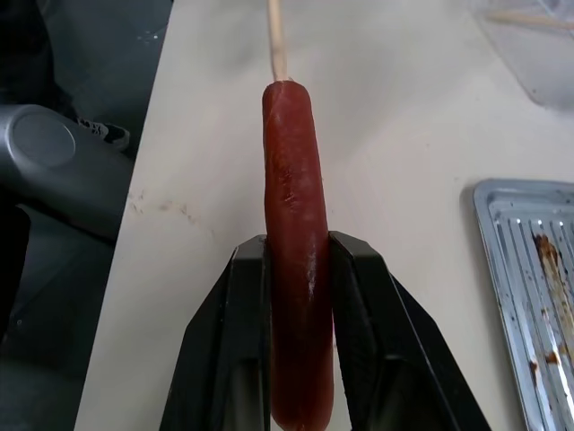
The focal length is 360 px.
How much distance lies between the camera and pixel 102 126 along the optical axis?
996mm

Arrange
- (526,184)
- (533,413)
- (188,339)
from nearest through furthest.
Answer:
(188,339) < (533,413) < (526,184)

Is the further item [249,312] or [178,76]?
[178,76]

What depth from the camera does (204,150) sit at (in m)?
0.208

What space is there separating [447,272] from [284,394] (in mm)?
125

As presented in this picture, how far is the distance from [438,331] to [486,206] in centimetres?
15.2

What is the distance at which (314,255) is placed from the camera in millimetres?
87

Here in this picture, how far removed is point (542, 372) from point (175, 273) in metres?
0.174

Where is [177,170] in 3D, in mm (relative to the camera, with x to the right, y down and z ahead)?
(-60, -25, 202)

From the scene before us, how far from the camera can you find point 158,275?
173 millimetres

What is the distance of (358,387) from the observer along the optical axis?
6.7 centimetres

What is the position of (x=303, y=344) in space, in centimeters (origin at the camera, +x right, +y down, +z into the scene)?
(0.5, 3.1, 8.3)

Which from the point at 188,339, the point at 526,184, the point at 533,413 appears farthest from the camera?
the point at 526,184

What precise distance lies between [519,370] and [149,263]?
178 mm

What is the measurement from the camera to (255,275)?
0.074 metres

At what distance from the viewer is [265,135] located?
9.9cm

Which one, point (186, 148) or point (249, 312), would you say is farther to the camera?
point (186, 148)

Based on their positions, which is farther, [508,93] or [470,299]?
[508,93]

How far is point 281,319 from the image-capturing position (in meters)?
0.084

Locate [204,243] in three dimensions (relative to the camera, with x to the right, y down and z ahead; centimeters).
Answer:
(-4.0, 1.5, 18.1)

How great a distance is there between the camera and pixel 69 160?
33.5cm

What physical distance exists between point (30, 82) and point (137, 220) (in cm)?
82.0
